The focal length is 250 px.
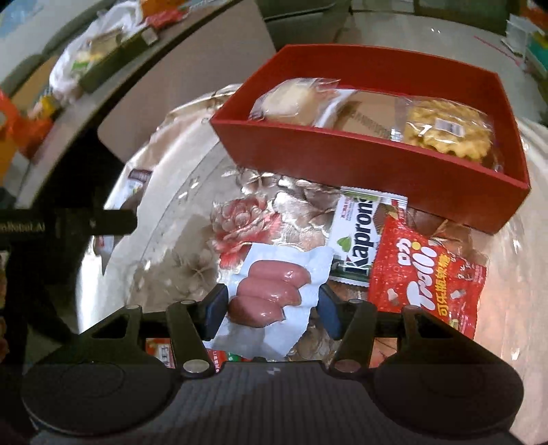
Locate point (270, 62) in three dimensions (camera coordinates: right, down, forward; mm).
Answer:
(-3, -209, 265)

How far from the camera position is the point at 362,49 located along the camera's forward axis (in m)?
0.238

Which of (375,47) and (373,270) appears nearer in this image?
(373,270)

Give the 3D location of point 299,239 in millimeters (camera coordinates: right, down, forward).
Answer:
(23, 6, 218)

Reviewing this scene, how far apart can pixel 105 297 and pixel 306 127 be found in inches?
11.74

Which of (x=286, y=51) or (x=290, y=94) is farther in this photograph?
(x=286, y=51)

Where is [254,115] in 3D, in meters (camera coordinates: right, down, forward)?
(-0.019, -0.117, 0.237)

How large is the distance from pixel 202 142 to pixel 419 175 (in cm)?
27.7

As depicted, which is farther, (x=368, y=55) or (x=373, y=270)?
(x=368, y=55)

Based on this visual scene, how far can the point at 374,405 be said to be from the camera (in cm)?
4.1

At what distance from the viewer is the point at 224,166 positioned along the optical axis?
289 mm

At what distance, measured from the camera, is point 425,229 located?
0.186m

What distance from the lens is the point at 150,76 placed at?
0.330 metres

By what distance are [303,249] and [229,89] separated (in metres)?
0.294

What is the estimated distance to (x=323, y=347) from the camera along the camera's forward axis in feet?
0.568

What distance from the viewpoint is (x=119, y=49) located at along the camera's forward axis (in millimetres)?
322

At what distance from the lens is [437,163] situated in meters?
0.140

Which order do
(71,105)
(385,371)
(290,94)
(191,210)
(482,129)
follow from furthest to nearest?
(71,105) > (191,210) > (290,94) > (482,129) > (385,371)

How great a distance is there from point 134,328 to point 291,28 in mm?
896

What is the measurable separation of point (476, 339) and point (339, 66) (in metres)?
0.338

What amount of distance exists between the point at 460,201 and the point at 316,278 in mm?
129

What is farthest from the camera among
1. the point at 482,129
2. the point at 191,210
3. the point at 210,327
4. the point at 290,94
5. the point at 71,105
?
the point at 71,105

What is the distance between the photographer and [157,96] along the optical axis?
355mm
